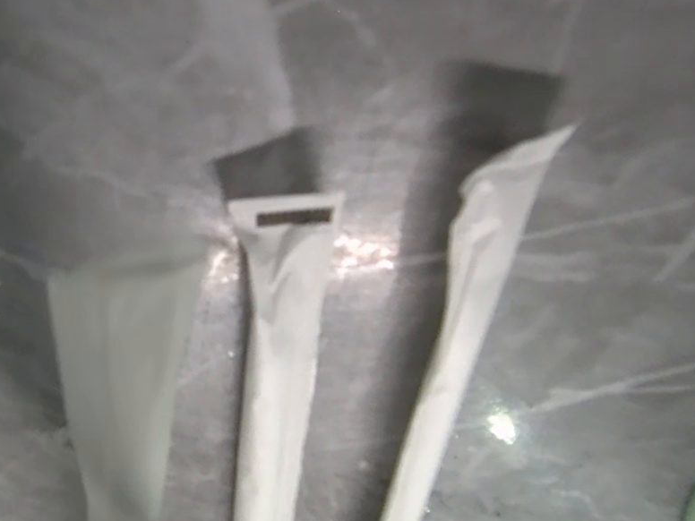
depth check: the spot at pixel (100, 31) vs the spot at pixel (14, 508), which is farther -> I think the spot at pixel (14, 508).
What is the depth value of the spot at pixel (227, 41)? -> About 7.0cm.
What's the 3D distance the spot at pixel (227, 41) to the spot at pixel (261, 55)? -> My estimate is 0.4cm.
Determine whether the spot at pixel (615, 4) or the spot at pixel (181, 487) is closer to the camera. -> The spot at pixel (615, 4) is closest.
How far from the spot at pixel (100, 31) is the spot at pixel (340, 294)? -> Roughly 5.2cm.
